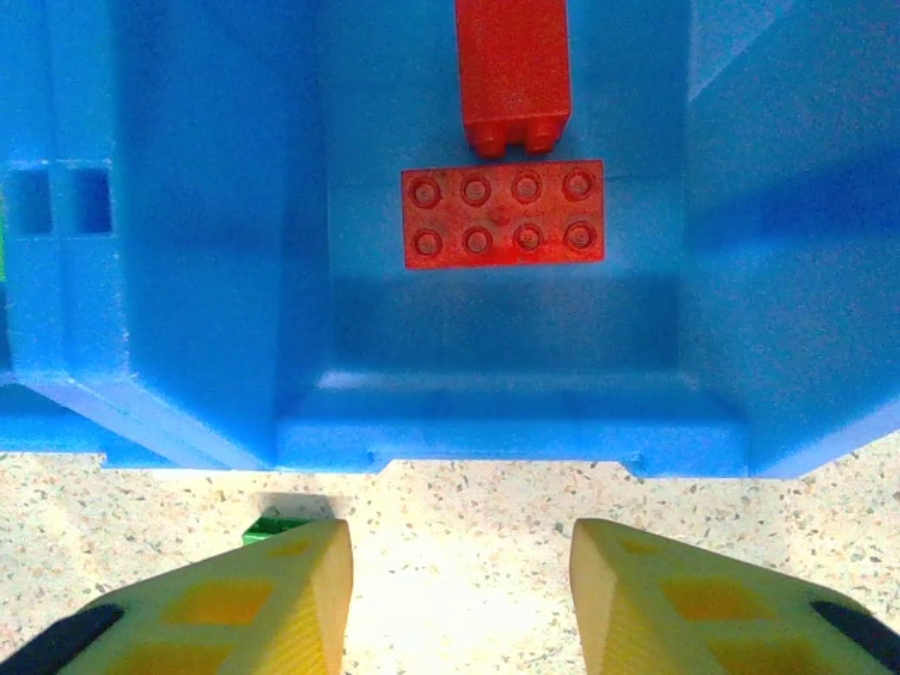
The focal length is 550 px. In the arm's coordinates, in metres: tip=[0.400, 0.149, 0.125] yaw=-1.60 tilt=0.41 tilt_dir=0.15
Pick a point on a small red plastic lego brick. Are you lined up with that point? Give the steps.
Small red plastic lego brick: pixel (536, 211)
Where the gripper would land: (475, 458)
Error right in the picture ≈ 0.018 m
Error up in the picture ≈ 0.071 m
Picture right, in the arm's axes = (cos(yaw), sin(yaw)) = (cos(-1.60), sin(-1.60)) = (-0.029, -1.000)
Picture up, in the arm's axes = (-sin(yaw), cos(yaw)) = (1.000, -0.029)
Move = error right × picture right + error up × picture up = 0.018 × (-0.029, -1.000) + 0.071 × (1.000, -0.029) = (0.070, -0.020) m
Goal = tip + move = (0.400, 0.149) + (0.070, -0.020) = (0.470, 0.129) m
Length of the move = √(0.070² + (-0.020)²) = 0.073 m
Lined up (within 0.02 m)? 0.073 ≥ 0.02, so no
